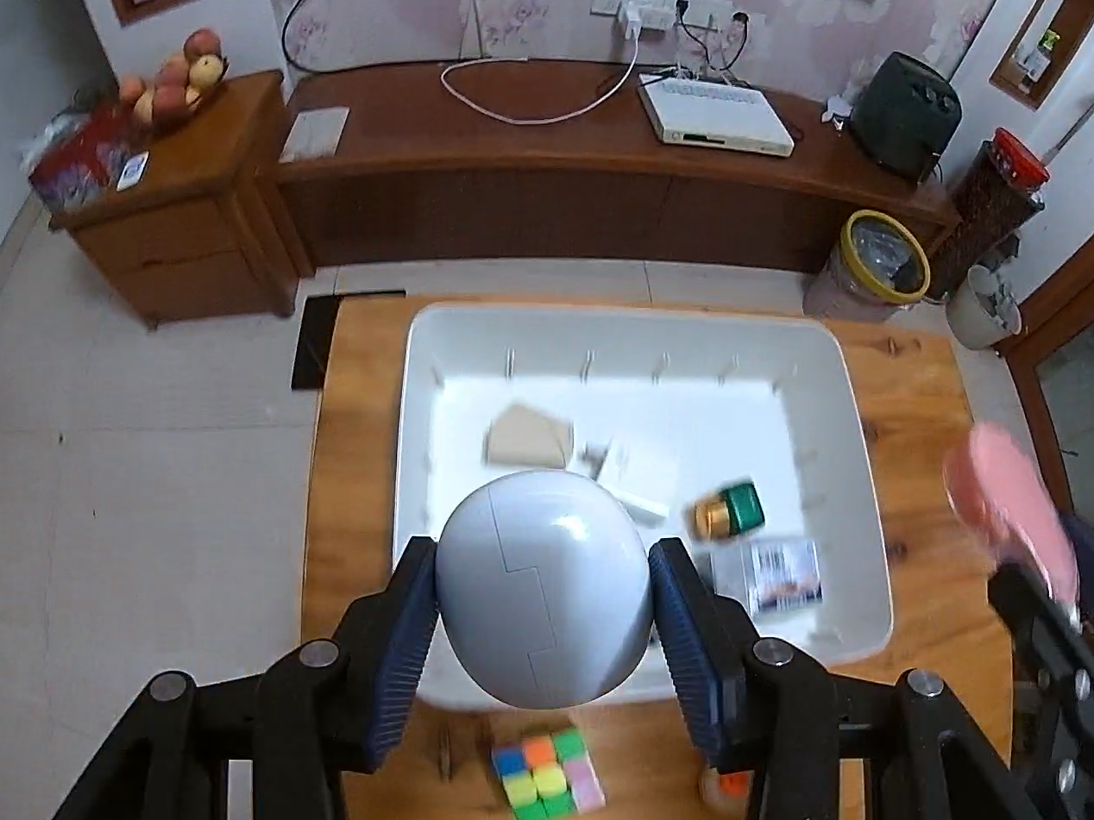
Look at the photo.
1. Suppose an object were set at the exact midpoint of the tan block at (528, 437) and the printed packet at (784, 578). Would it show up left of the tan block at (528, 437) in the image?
no
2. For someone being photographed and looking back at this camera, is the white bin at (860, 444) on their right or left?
left
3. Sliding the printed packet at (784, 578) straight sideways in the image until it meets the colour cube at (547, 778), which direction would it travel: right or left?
left
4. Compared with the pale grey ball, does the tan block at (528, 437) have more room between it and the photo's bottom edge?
yes
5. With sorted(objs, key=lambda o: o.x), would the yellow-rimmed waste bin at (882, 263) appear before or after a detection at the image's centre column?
after
